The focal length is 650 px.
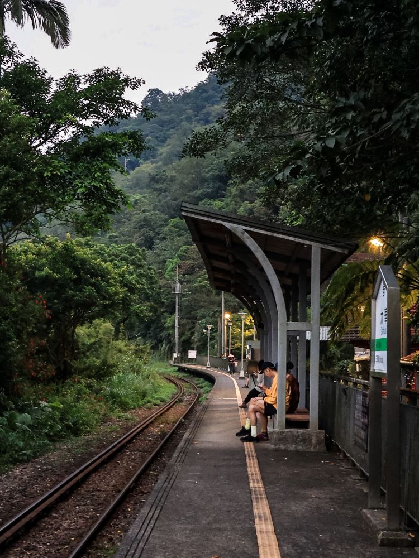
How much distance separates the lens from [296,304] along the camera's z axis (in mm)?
14297

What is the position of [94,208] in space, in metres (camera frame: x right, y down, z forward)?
(-2.38, -1.46, 13.38)

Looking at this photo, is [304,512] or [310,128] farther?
[310,128]

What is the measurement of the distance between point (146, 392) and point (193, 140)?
13114 millimetres

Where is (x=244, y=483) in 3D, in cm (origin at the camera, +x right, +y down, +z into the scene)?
(43, 250, 794)

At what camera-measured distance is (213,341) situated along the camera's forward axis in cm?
7519

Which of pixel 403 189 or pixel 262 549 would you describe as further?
pixel 403 189

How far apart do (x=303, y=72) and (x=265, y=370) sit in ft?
25.6

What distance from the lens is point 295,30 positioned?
629cm

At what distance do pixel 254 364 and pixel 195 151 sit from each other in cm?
1092

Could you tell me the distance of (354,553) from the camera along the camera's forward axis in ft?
17.0

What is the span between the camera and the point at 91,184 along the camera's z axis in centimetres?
1312

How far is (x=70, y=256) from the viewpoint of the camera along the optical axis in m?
21.0

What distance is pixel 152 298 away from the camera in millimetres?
52625

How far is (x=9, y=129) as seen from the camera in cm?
1256

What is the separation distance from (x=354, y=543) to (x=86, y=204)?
9.73 m

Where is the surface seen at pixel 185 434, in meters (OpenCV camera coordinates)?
(-0.47, 3.06, 12.73)

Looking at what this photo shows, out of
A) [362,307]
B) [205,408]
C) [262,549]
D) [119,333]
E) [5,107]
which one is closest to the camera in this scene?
[262,549]

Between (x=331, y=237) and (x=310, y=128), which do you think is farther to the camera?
(x=310, y=128)

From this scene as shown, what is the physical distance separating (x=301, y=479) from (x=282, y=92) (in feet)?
33.6

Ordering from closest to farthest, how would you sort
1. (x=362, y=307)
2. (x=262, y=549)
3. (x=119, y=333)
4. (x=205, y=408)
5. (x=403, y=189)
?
(x=262, y=549) < (x=403, y=189) < (x=362, y=307) < (x=205, y=408) < (x=119, y=333)

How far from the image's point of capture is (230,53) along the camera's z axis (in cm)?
652

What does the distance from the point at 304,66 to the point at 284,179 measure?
30.3 ft
